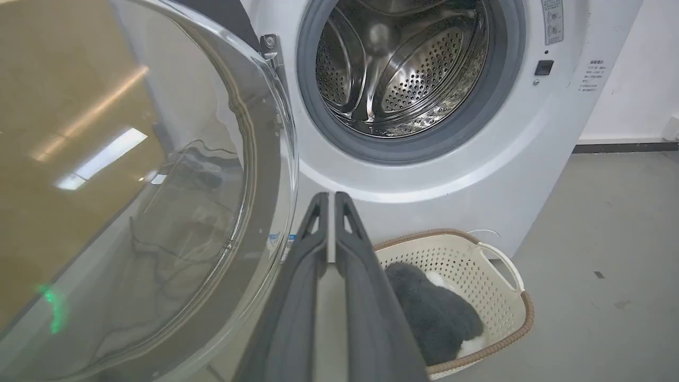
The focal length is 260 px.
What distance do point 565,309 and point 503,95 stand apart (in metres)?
0.516

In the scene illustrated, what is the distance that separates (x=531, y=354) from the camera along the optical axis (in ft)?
1.640

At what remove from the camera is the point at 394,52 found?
726 mm

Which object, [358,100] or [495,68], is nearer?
[495,68]

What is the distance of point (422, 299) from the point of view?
48.5 cm

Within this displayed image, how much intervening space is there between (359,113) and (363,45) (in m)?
0.200

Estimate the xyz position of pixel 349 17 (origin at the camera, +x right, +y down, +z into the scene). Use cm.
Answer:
(3.0, -44.2, 67.2)

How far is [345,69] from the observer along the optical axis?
2.490 ft

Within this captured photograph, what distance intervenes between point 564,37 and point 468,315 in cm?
46.7

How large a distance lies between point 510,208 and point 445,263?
0.615 ft

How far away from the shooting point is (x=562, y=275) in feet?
2.066

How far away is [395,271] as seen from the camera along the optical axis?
55.6 cm

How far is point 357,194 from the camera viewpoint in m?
0.534

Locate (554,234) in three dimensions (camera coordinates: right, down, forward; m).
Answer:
(0.630, 0.142, 0.732)

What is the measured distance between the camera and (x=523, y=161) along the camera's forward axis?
18.34 inches

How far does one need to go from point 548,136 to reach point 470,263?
0.294 m

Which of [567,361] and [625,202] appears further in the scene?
[625,202]

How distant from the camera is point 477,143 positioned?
18.47 inches

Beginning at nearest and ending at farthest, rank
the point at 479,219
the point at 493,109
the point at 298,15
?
the point at 298,15
the point at 493,109
the point at 479,219

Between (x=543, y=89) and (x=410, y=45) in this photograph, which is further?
(x=410, y=45)

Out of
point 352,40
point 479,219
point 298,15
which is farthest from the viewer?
point 352,40

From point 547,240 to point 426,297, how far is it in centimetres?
49.1

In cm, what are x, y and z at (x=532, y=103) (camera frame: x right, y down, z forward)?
(32.3, -13.6, 41.9)
